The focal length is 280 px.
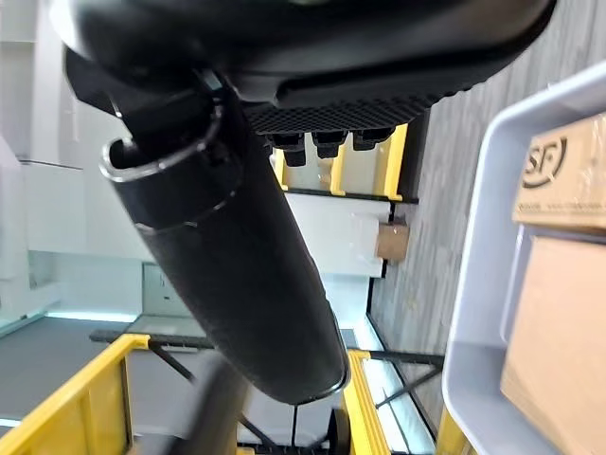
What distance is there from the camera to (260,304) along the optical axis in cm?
7.0

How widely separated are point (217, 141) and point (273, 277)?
32mm

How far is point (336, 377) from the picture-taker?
9.8cm

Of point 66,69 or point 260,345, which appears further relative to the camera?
point 260,345

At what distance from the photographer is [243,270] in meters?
0.064

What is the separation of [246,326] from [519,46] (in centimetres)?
7.8

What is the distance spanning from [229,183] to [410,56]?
0.128 ft

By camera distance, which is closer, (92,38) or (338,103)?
(92,38)

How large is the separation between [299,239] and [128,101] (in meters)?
0.047

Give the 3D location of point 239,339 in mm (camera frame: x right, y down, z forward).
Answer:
(-16, 26, 74)

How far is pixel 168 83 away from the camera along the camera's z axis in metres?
0.048

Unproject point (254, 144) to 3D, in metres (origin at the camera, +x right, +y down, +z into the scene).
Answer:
(-0.010, -0.019, 0.060)

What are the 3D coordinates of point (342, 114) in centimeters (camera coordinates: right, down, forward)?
(1.0, -3.0, 6.9)

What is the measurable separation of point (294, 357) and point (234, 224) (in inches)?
1.79

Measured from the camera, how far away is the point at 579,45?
0.783 meters

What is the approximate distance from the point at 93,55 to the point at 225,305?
52 millimetres

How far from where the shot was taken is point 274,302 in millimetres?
71

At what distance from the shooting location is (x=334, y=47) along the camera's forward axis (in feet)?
0.149

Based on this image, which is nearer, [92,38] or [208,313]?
[92,38]

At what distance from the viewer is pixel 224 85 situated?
0.052 m

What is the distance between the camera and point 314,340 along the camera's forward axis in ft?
0.274
